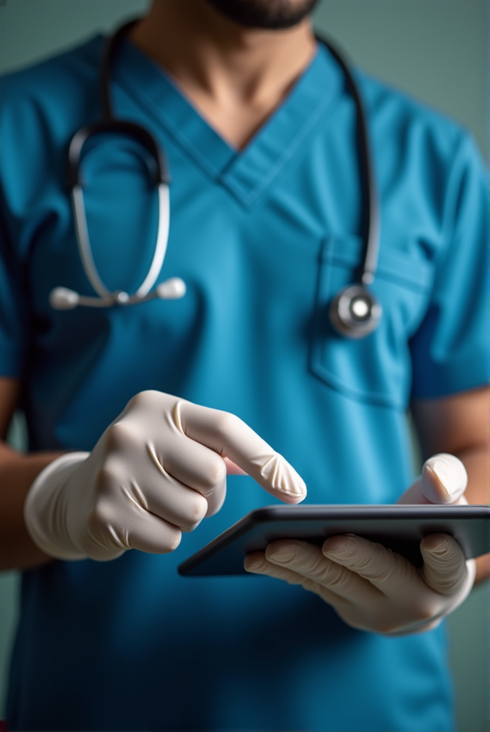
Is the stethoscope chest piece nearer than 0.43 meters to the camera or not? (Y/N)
N

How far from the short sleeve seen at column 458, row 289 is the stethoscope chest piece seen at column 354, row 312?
Around 0.198 meters

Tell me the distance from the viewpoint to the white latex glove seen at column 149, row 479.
Around 0.673 meters

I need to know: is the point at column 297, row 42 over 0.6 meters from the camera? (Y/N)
Y

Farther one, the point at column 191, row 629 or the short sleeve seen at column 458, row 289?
The short sleeve seen at column 458, row 289

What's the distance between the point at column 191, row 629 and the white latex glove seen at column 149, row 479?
Around 0.193 meters

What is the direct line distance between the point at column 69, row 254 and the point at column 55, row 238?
Around 0.026 meters

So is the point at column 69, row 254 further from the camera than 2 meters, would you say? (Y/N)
N

